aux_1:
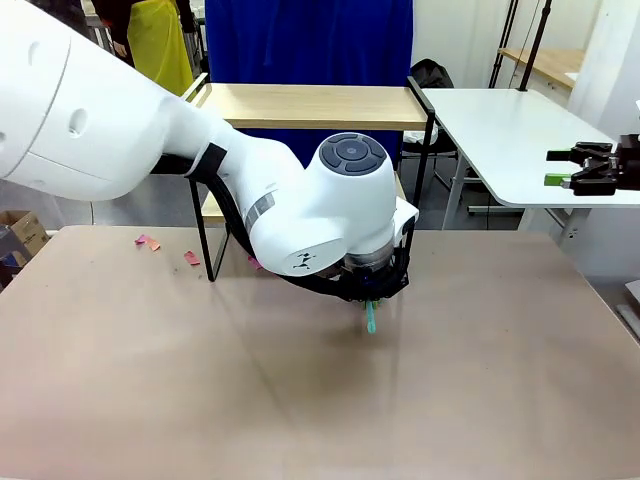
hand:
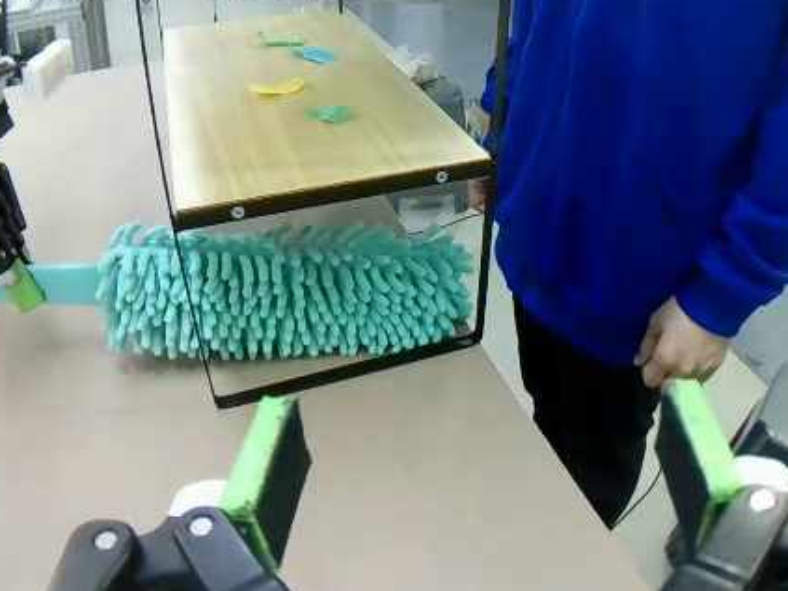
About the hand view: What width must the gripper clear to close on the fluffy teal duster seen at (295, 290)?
9.9 centimeters
